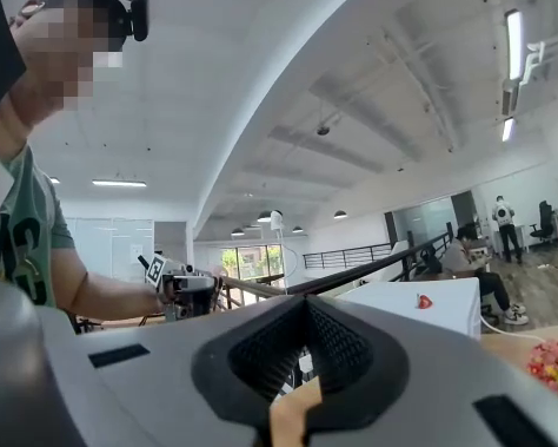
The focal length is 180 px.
Kindly provide the distance between point (x=429, y=86) and point (x=325, y=70). (Unit: metres) Tell me briefly. The vector from point (x=429, y=86) to point (x=325, y=70) has a length of 2.72m.
Kindly provide the distance between point (x=210, y=229) and point (x=466, y=131). (Unit: metres) Tell me briefly. The vector from point (x=210, y=229) to point (x=466, y=131) has a length of 9.03m.
Kindly provide the distance between point (x=333, y=86) and point (x=230, y=171). (Unit: metres) Tell me briefly. The vector from point (x=333, y=86) to point (x=230, y=171) has a length of 2.13m.
